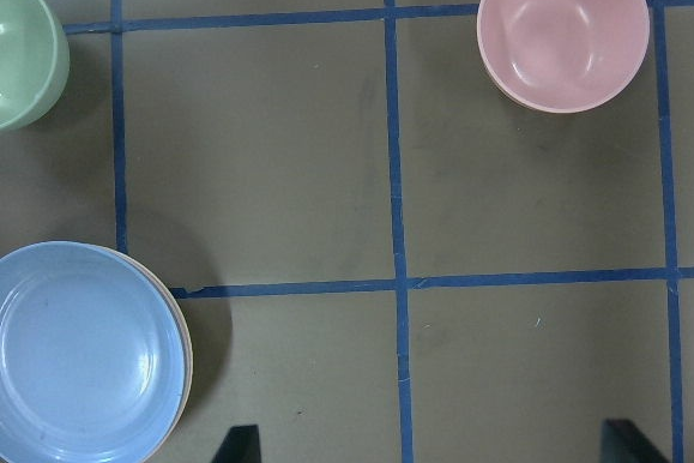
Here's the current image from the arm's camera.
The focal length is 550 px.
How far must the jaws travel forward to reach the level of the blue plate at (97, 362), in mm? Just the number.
321
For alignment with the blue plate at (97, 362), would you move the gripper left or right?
left
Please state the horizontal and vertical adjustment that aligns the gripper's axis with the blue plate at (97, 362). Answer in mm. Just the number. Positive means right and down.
[-267, 85]
